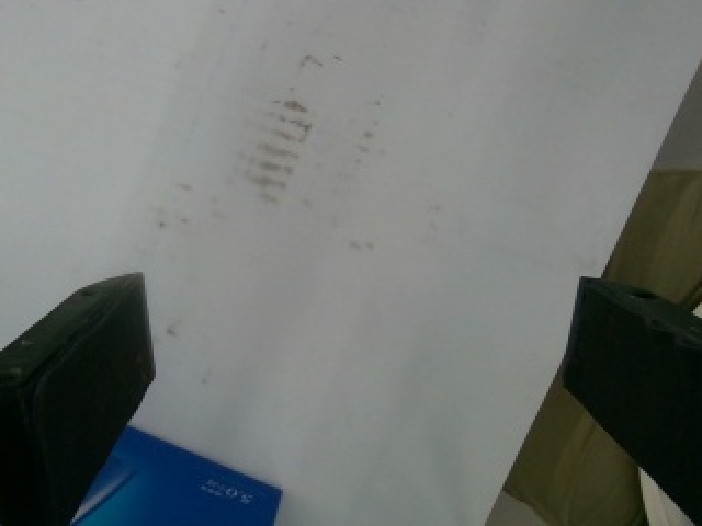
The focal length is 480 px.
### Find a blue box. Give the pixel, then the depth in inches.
(174, 487), 11.5 inches

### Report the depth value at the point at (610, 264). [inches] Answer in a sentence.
The camera is 18.2 inches from the point at (610, 264).

